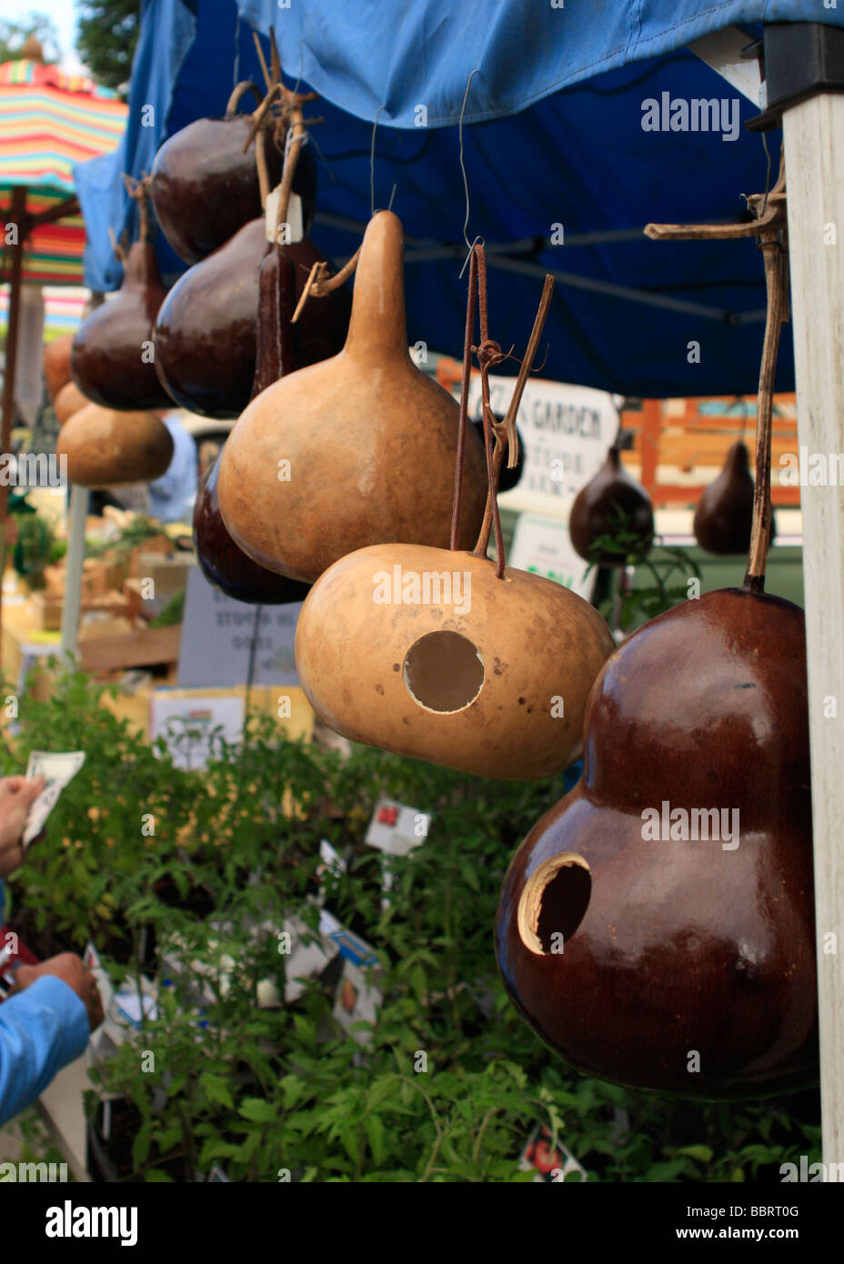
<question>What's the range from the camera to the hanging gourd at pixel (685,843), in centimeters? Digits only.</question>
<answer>97.9</answer>
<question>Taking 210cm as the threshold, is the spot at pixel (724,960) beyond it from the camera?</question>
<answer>No</answer>
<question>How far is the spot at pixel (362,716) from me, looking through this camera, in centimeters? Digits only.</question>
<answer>108.4</answer>
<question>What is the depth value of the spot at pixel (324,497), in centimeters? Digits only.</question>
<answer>120.0</answer>
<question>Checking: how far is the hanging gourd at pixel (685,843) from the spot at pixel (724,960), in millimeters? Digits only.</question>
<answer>71</answer>
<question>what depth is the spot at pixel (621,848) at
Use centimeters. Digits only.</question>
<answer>99.9</answer>
